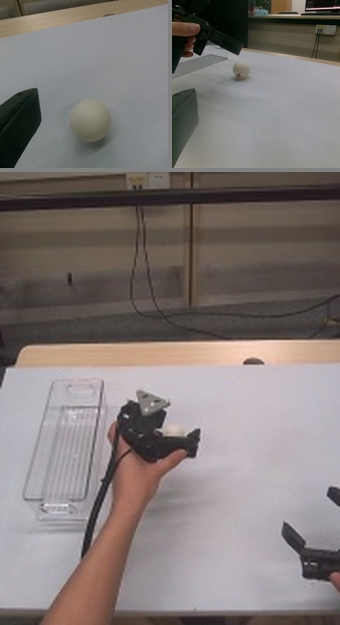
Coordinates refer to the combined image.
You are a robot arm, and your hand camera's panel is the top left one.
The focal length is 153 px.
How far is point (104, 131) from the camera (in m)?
0.138
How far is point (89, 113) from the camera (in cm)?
13.4
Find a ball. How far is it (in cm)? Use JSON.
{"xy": [89, 120], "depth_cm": 13.3}
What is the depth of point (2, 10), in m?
1.180
